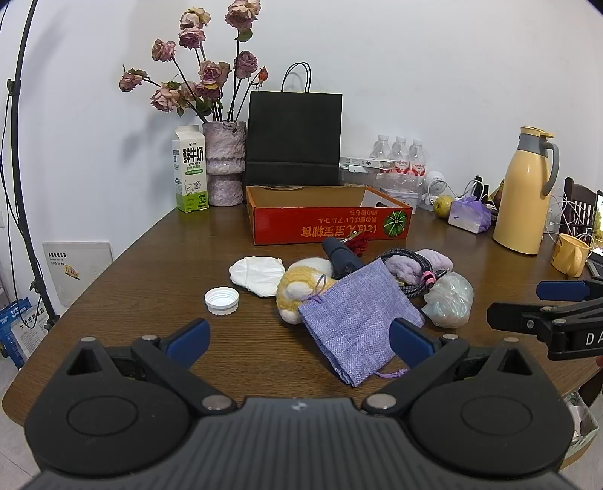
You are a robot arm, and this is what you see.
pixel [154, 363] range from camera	3 inches
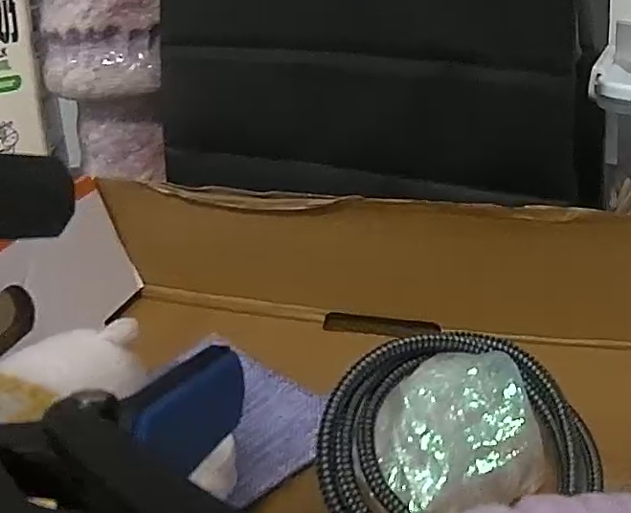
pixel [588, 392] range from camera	11 inches
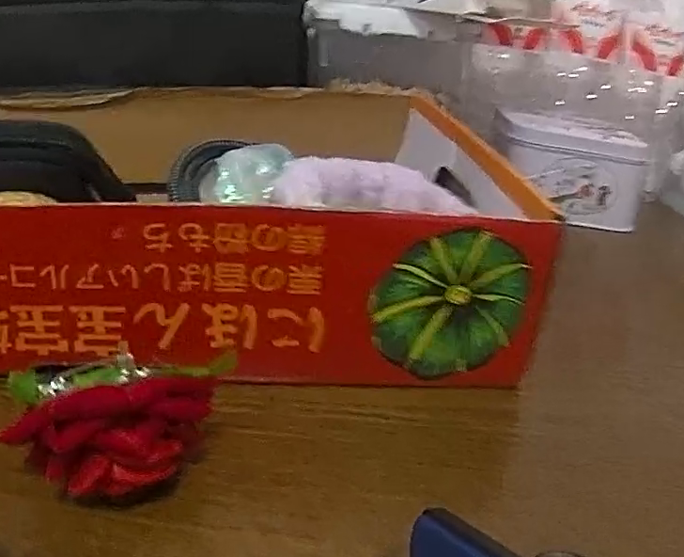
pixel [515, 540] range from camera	8 inches
